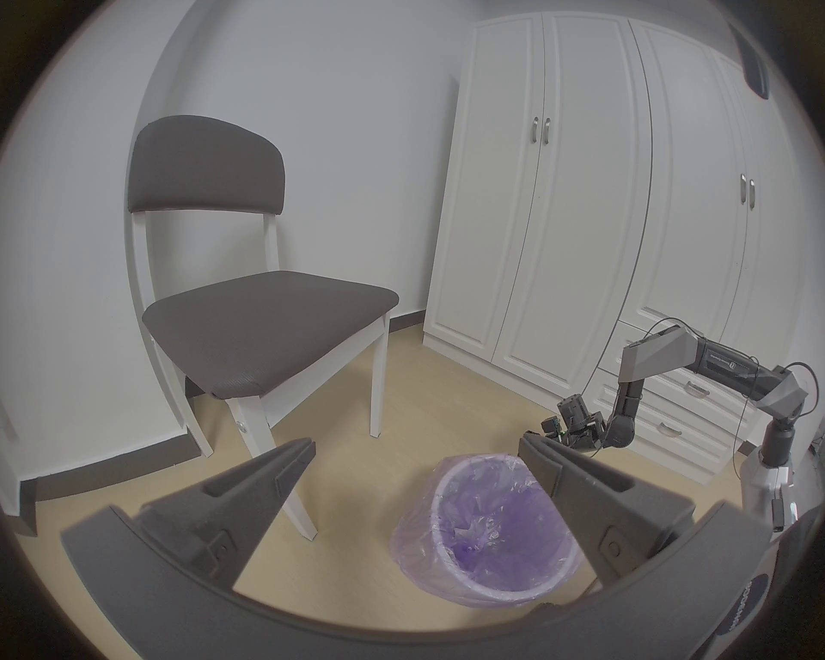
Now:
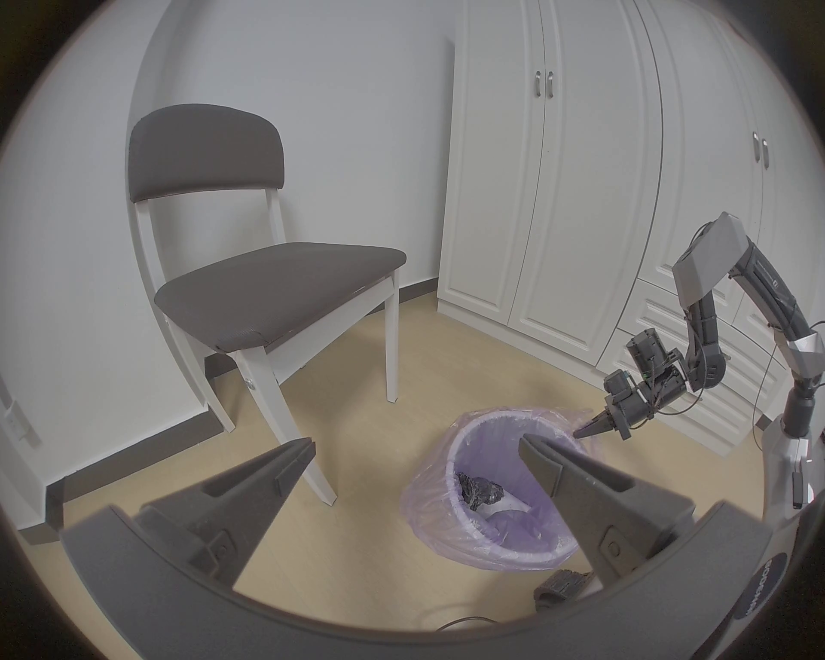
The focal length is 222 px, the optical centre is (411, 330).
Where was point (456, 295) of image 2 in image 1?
[442, 330]
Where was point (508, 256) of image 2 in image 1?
[495, 295]
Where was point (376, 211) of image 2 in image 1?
[369, 243]
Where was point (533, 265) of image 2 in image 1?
[518, 306]
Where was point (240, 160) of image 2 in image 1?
[242, 183]
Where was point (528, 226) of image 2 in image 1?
[515, 267]
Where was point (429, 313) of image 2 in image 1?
[414, 345]
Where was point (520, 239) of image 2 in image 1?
[507, 280]
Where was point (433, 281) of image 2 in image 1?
[420, 314]
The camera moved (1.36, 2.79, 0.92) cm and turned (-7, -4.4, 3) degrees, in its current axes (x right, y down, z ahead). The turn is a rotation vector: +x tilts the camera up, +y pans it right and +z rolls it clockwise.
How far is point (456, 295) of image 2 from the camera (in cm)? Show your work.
Same point in image 1: (442, 330)
Lens distortion: small
Corrected for the turn = (442, 330) rotated by (7, 4.4, -3) degrees = (459, 300)
Disparity in y = 300 − 295 = 5 px, too small to triangulate
Depth by eye ≈ 106.2 cm
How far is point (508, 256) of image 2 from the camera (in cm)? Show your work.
Same point in image 1: (495, 295)
Lens distortion: too large to triangulate
Depth by eye ≈ 80.7 cm
